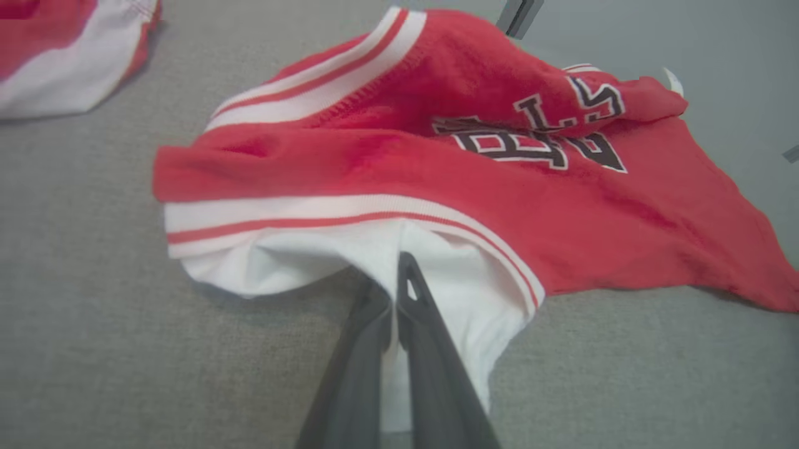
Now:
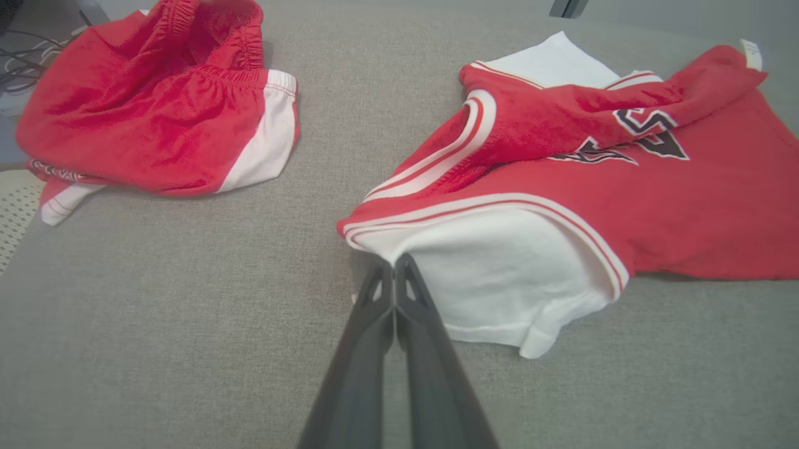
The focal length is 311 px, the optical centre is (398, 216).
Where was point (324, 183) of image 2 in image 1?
[162, 129]
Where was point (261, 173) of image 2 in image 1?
[55, 101]
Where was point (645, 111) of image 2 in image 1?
[596, 82]
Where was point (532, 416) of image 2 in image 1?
out of view
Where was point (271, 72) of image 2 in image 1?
out of view
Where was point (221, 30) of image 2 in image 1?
out of view
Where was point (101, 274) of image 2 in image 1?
out of view
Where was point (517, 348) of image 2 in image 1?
hidden
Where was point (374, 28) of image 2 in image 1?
out of view
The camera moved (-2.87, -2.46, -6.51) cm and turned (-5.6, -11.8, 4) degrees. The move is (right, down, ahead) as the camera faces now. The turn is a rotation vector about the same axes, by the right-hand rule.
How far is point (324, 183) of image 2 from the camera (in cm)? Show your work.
Same point in image 1: (162, 129)
Lens distortion: small
Without the rotation = (162, 129) rotated by (5.6, 11.8, -4) degrees = (240, 121)
Disparity in x = 240 - 324 = -84 px
Pixels from centre = 240 - 398 = -158 px
Depth = (focal length × move right - pixels from centre × move ahead) / disparity = (311 × (-2.87) - (-158) × (-6.51)) / (-84) = (-892.57 - 1028.58) / (-84) = -1921.15 / (-84) = 22.9 cm
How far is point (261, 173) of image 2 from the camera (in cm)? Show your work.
Same point in image 1: (55, 101)
Lens distortion: too large to triangulate
Depth by eye ≈ 21.4 cm
